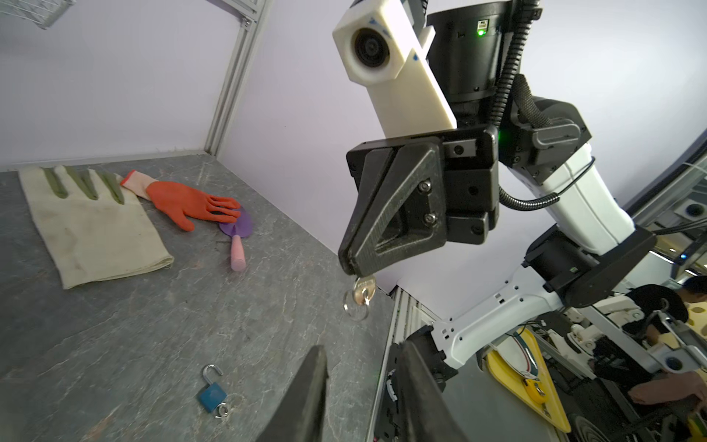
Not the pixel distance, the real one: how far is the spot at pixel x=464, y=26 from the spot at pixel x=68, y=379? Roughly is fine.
0.51 m.

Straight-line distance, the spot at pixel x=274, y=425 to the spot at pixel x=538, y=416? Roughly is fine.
0.93 m.

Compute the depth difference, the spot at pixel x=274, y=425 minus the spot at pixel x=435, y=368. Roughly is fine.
-0.34 m.

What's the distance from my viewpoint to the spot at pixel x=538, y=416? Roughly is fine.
0.68 m.

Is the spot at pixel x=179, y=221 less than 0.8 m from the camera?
Yes.

